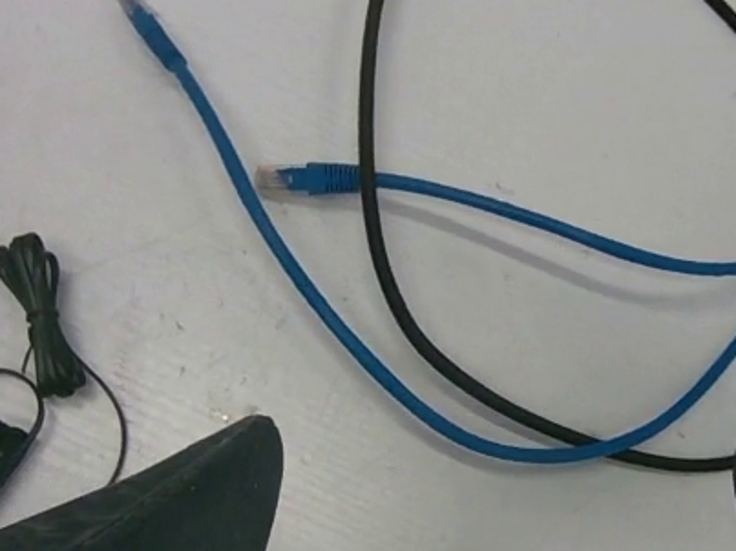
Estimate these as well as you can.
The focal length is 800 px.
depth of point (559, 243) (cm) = 35.7
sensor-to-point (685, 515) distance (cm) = 32.0
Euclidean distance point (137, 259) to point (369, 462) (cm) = 12.1
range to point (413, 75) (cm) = 37.6
